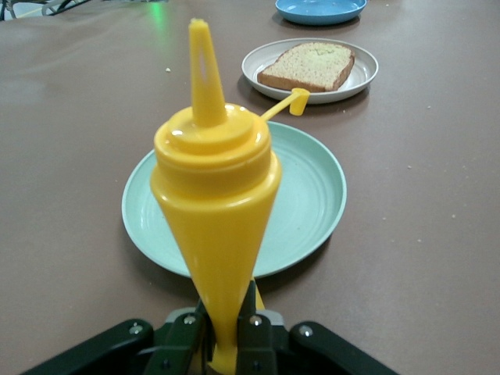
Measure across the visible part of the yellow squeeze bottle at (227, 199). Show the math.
Physical size ≈ 3.7 cm
Opposite edges: (151, 182), (270, 210)
Size in the image = √((270 - 151)² + (210 - 182)²) = 122 px
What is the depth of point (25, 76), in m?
0.518
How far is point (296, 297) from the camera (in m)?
0.219
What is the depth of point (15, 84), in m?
0.498
